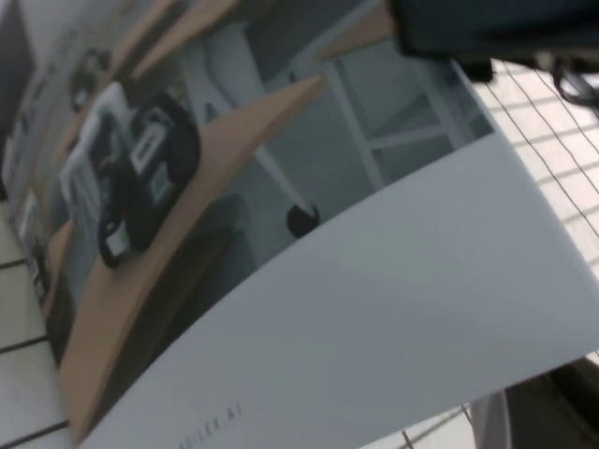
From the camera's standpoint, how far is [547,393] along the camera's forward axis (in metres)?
0.086

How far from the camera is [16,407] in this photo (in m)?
0.255

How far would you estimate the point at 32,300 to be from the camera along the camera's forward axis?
0.930 feet

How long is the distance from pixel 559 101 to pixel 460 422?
424mm

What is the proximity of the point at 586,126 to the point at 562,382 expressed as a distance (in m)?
0.609

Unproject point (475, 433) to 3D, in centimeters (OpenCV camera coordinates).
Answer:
(3.5, 3.9, 11.1)

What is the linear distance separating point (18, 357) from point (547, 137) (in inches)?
20.17

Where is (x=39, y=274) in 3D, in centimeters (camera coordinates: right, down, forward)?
(-12.4, 2.1, 27.5)

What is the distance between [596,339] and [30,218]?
0.264 m

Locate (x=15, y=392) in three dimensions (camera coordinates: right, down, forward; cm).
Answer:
(-12.7, 7.3, 25.9)

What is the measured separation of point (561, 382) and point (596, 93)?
0.133 meters

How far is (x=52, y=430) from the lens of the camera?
10.10 inches

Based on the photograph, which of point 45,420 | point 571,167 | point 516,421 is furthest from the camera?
point 571,167

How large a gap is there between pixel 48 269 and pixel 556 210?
16.80 inches

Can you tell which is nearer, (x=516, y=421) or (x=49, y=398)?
(x=516, y=421)

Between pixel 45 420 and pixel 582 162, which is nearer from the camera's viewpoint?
pixel 45 420

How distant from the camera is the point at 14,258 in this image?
11.45 inches

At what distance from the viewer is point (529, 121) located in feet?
1.887

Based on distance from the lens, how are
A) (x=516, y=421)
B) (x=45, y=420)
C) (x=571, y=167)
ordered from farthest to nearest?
(x=571, y=167), (x=45, y=420), (x=516, y=421)

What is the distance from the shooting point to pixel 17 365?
0.265 meters

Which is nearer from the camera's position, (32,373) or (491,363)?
(491,363)

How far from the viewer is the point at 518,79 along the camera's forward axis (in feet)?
2.013

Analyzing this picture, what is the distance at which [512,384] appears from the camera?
8.9cm
